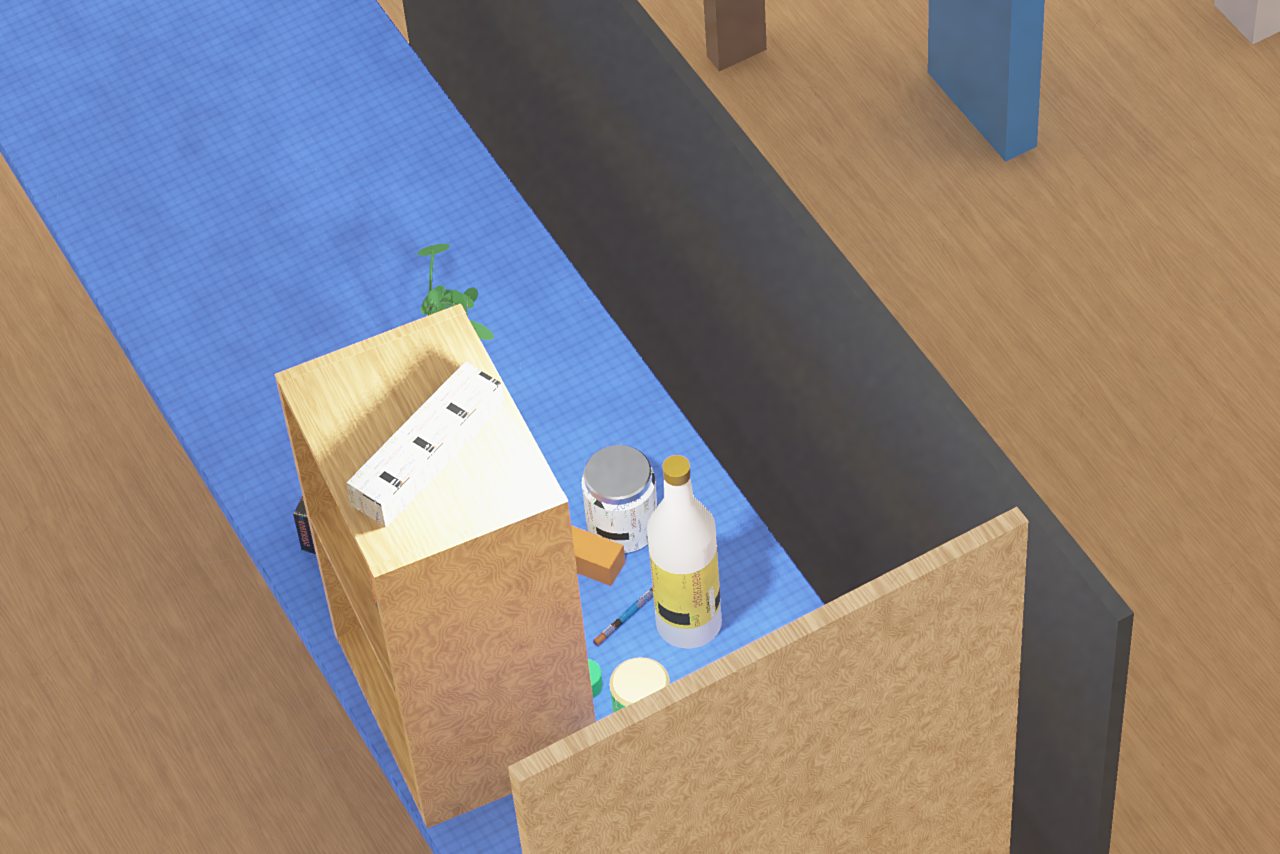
[INFO] the bottle located at (684, 562) camera depth: 12 ft.
[INFO] viewer distance to the surface at (349, 437): 12 ft.
[INFO] sensor-to-jar located at (619, 495) distance: 13 ft.
[INFO] the pen located at (623, 617) camera distance: 13 ft.
[INFO] camera range to the surface at (492, 731): 12 ft.
[INFO] distance between the surface at (843, 244) and the bottle located at (684, 562): 6 ft.
[INFO] dist the surface at (1223, 536) to the box located at (425, 444): 6 ft.
[INFO] distance camera to the box located at (425, 444): 11 ft.
